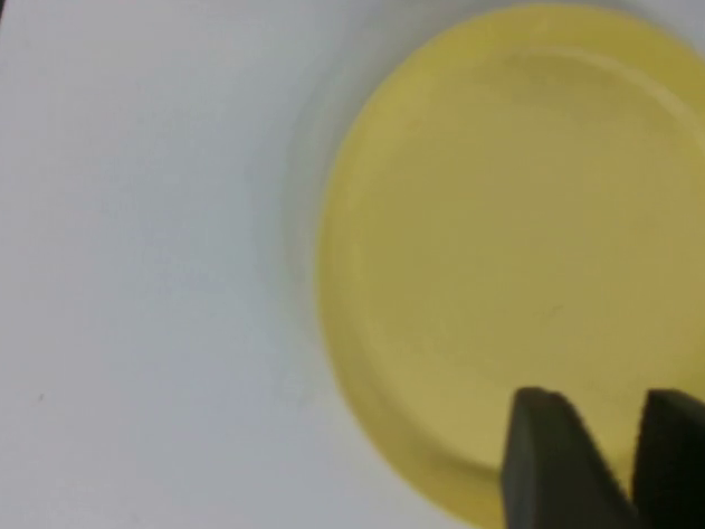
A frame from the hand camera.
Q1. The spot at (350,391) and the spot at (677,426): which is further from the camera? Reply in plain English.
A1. Looking at the spot at (350,391) and the spot at (677,426), the one further back is the spot at (350,391).

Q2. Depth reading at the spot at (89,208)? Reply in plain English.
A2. The spot at (89,208) is at a depth of 24.9 cm.

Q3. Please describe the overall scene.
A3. A round yellow plate rests on a pale, whitish surface and extends past the right edge of the view. Two dark gripper fingers reach in from the lower right corner, overlapping the plate in the view. The plate appears to be empty, and the image is somewhat blurry.

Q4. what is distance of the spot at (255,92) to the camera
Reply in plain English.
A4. Looking through the camera, the spot at (255,92) is about 26.4 cm away.

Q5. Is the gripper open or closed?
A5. It appears to be partly open.

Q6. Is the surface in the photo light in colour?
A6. Yes, the surface is a pale, whitish colour.

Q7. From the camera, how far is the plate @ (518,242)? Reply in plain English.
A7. The distance between the lens and the plate @ (518,242) is 26.4 cm.

